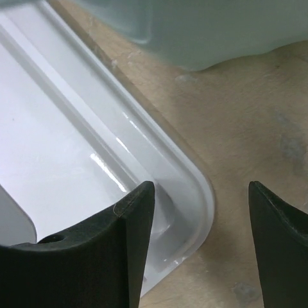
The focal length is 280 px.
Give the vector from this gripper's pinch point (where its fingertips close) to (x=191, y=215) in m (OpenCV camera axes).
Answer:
(-0.003, 0.019, 0.017)

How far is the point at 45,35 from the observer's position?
0.175 metres

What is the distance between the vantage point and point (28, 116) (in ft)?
0.580

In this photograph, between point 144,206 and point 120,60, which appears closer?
point 144,206

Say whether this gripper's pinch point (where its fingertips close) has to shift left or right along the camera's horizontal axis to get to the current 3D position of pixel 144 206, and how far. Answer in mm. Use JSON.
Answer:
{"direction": "left", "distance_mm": 29}

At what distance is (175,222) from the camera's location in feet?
0.547

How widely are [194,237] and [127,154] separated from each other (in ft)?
0.206

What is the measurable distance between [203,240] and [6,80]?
0.491ft

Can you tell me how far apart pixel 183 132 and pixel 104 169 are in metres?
0.050

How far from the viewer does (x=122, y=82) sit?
17.2cm

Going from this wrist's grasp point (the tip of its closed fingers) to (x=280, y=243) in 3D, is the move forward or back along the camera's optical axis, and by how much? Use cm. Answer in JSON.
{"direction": "back", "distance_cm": 6.6}

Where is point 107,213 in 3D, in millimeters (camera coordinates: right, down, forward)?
(-16, 21, 104)

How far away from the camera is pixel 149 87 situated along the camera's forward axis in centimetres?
17.0

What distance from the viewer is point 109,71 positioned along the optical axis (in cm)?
17.2

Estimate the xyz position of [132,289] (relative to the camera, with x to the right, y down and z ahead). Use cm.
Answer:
(-0.8, 5.0, 10.4)

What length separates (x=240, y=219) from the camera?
15.7cm

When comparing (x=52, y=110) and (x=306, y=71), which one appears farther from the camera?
(x=52, y=110)

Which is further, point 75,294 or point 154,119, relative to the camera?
point 154,119

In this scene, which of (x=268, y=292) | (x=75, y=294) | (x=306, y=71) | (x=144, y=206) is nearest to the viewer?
(x=75, y=294)

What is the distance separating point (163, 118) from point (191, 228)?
0.223 feet

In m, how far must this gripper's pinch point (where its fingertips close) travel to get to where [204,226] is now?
0.030

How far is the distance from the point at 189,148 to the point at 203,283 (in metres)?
0.082

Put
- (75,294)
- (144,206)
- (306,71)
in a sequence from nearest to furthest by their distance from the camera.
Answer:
(75,294) → (144,206) → (306,71)

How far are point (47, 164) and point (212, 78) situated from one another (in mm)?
108

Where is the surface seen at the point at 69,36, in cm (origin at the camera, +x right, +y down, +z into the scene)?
(-4.9, -7.0, 17.7)

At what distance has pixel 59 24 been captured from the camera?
0.178m

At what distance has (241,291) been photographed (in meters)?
0.158
